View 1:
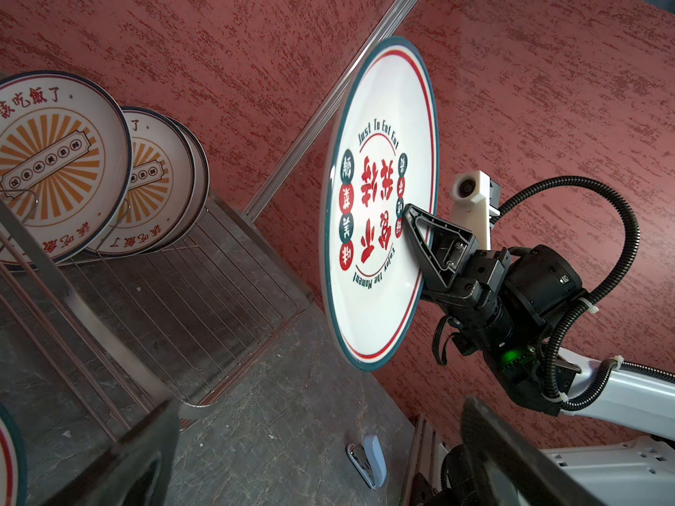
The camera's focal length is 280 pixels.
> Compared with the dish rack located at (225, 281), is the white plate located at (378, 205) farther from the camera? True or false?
false
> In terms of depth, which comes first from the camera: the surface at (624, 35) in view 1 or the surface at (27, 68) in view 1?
the surface at (27, 68) in view 1
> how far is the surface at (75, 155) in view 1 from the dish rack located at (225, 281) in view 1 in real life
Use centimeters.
30.3 centimetres
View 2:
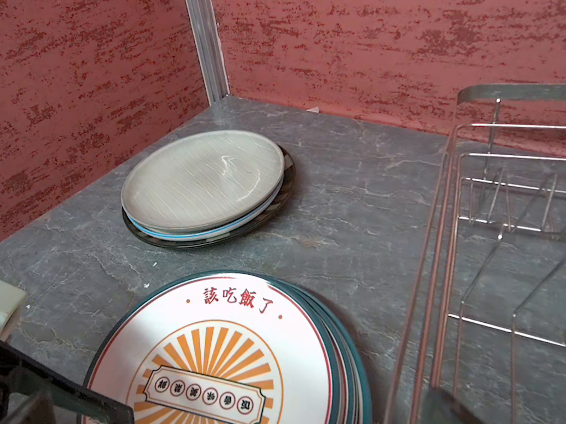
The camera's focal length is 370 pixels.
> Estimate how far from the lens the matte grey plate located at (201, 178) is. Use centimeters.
47.6 centimetres
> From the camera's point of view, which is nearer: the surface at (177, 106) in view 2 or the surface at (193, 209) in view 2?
the surface at (193, 209) in view 2
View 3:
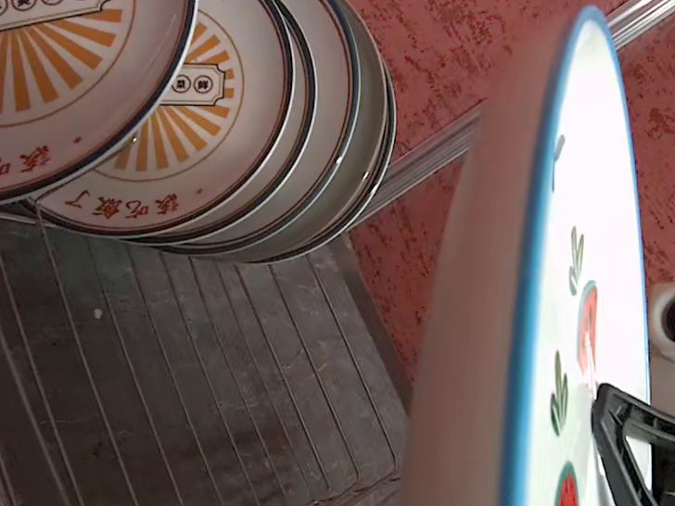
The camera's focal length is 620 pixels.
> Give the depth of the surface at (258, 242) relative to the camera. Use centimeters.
42.6 centimetres
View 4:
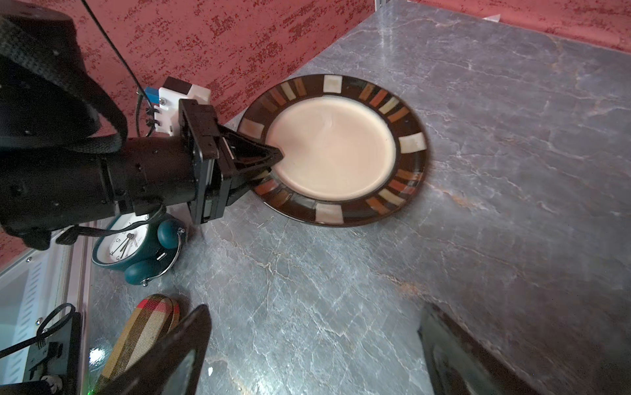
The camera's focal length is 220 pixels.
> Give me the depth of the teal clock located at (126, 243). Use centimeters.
28.5 centimetres
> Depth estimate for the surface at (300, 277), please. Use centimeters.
24.2 centimetres
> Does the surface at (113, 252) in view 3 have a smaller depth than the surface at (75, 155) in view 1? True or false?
false
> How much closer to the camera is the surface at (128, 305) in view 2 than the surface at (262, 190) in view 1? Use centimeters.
53.9 centimetres
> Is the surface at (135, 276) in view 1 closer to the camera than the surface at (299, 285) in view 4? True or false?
false
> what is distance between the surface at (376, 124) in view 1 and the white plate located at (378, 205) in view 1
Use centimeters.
5.2 centimetres
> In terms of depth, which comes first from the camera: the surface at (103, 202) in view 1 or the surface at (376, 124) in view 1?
the surface at (376, 124) in view 1
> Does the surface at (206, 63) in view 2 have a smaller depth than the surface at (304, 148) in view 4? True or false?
false
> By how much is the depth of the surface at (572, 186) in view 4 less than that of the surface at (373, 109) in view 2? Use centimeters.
40.5 centimetres
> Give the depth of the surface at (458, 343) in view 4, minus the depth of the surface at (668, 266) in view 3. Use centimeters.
-65.4 centimetres
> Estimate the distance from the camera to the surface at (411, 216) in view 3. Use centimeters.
93.8 centimetres
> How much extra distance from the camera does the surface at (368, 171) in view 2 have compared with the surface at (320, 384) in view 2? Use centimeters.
22.9 centimetres
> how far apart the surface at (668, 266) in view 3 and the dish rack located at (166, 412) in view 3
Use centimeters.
60.6 centimetres
